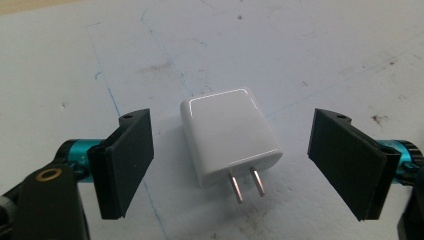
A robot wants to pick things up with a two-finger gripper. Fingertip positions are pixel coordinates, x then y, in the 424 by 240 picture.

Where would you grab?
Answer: [[167, 139], [285, 156]]

